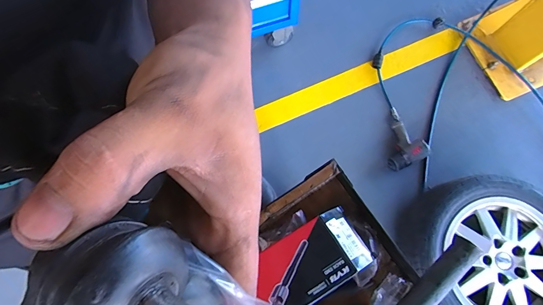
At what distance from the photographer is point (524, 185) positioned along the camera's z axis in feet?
3.378

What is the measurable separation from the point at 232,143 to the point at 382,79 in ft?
4.400

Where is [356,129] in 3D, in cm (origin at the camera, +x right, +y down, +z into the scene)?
(35.1, -9.7, 135.6)

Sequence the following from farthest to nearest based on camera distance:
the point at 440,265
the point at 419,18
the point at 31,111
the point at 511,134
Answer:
the point at 419,18 → the point at 511,134 → the point at 440,265 → the point at 31,111

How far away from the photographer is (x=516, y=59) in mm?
1235

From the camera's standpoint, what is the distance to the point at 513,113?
126.2cm

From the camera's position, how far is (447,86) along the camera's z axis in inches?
53.10

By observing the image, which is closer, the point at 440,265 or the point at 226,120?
the point at 226,120

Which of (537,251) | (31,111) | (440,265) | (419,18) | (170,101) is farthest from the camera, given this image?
(419,18)

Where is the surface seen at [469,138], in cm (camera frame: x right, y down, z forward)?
(77.4, -5.6, 127.8)

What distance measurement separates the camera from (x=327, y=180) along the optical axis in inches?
17.84

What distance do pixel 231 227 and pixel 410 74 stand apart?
1399 millimetres

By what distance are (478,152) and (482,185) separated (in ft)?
0.812

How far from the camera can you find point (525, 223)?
1046 millimetres

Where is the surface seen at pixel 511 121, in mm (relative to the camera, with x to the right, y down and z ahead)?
(921, -121, 1252)

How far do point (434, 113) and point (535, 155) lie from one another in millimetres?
371

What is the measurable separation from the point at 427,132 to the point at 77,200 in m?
1.391

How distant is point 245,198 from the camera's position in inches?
5.35

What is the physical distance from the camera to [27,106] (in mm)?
156

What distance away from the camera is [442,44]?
1.372 meters

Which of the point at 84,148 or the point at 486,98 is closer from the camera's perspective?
the point at 84,148

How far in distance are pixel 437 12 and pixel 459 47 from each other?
173mm

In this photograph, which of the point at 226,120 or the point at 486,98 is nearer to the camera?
the point at 226,120
